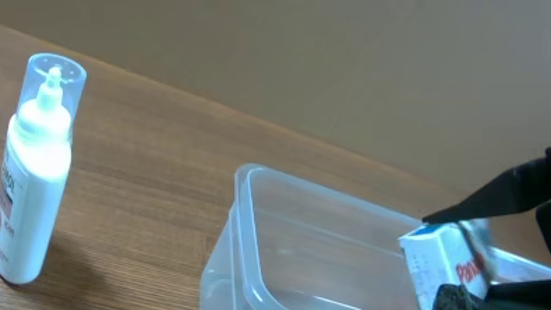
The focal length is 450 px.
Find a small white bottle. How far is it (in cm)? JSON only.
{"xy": [39, 129], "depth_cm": 23.6}
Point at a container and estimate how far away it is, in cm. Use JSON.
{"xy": [313, 240], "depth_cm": 34.8}
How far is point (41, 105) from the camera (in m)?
0.235
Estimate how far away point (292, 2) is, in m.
0.559
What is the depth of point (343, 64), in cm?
60.5
